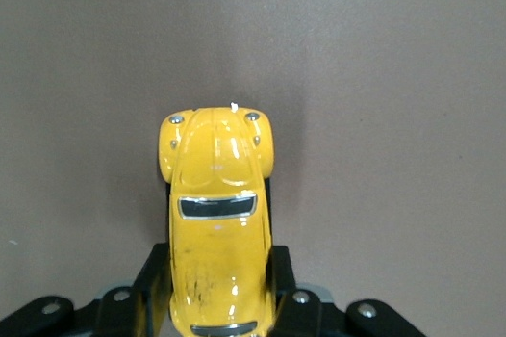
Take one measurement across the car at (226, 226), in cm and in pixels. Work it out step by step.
Real size ~ 3.9 cm
Endpoints: (168, 228), (270, 226)
Apparent size = sqrt((270 - 168)**2 + (228 - 226)**2) = 102 px
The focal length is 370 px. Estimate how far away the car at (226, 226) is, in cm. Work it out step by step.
Depth = focal length * real size / apparent size = 370 * 3.9 / 102 = 14.1 cm
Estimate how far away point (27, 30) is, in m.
0.164
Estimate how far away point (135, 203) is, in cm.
17.1
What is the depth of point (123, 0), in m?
0.166
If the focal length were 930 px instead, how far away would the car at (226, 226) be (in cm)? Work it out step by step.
Depth = focal length * real size / apparent size = 930 * 3.9 / 102 = 35.6 cm
